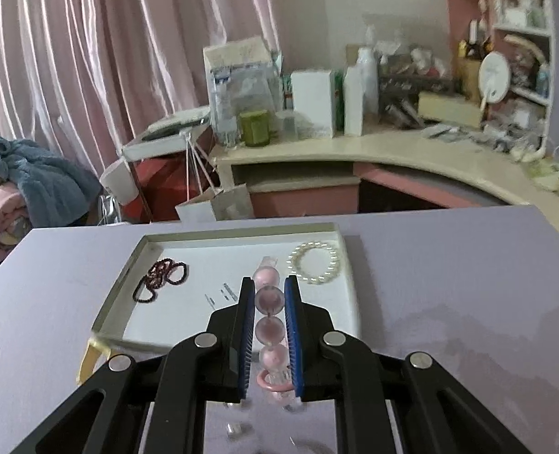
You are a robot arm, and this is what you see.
Looking at this photo, what's the depth of pixel (71, 364) (m)? Roughly is fine. -> Approximately 0.25 m.
what is distance of pixel (190, 55) to the camera
In m, please. Roughly is fine. -> Approximately 0.86 m.
Pixel (507, 169) closer than pixel (434, 354)? Yes or no? -> No.
What's the distance to pixel (150, 51) from the camera position (m)? Roughly is fine. -> Approximately 0.84 m.
Could you work out the distance between pixel (71, 364) and pixel (150, 51) (m)? Roughly is fine. -> Approximately 1.06 m.
In terms of depth, which comes first from the camera: pixel (191, 129) or pixel (229, 247)? -> Pixel (229, 247).
